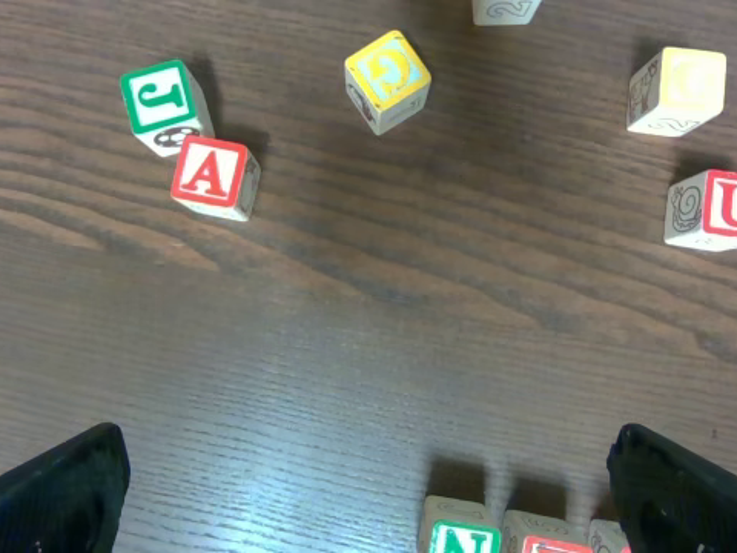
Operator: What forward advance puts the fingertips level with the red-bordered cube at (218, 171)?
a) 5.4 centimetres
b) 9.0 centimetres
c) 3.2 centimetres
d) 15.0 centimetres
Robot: d)
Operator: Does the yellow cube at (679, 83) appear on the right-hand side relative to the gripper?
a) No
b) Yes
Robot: b)
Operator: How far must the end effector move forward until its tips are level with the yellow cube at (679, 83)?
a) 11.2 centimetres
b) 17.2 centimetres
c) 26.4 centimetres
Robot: b)
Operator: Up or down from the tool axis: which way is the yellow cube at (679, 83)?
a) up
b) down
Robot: a)
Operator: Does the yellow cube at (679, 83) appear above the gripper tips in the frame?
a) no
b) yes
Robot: b)
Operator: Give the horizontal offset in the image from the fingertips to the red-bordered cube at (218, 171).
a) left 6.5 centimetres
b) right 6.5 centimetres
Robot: a)
